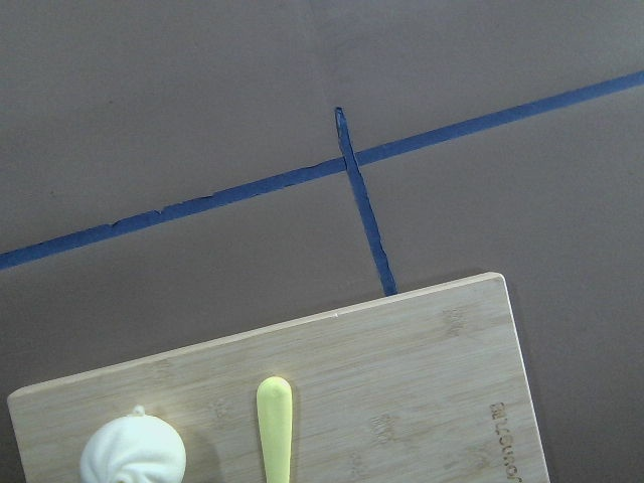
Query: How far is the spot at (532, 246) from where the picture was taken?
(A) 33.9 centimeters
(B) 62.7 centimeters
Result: A
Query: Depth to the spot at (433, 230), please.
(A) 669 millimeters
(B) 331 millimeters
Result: B
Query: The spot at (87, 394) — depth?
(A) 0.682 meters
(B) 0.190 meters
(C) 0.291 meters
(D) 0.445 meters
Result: C
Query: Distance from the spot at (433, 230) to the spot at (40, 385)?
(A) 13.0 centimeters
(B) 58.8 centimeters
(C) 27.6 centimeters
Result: C
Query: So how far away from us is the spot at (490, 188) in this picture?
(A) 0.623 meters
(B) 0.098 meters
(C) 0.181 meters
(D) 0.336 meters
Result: D
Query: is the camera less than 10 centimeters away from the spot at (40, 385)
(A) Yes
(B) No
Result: B
